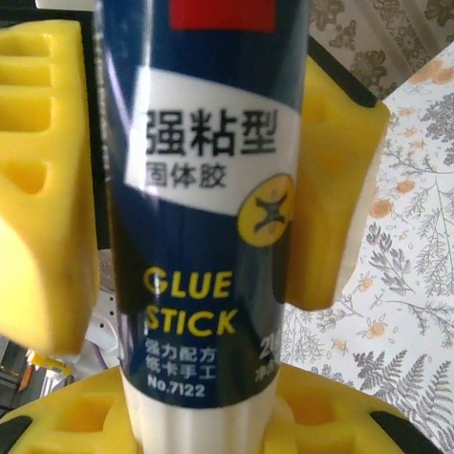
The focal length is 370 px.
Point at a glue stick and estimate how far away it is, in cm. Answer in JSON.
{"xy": [204, 75], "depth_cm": 3.9}
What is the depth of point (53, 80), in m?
0.06
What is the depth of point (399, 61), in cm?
62.3
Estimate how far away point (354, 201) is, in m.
0.05
